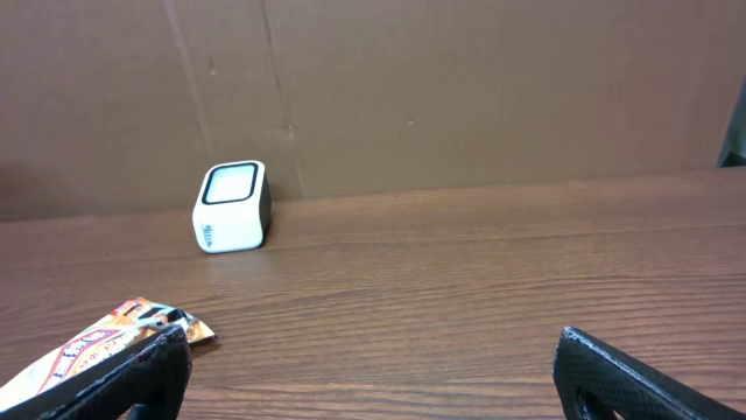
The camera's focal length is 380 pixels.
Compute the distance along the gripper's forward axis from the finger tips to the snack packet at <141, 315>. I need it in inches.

8.0 inches.

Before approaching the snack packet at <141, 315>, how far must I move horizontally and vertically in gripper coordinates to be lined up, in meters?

0.214 meters to the left, then 0.165 meters down.

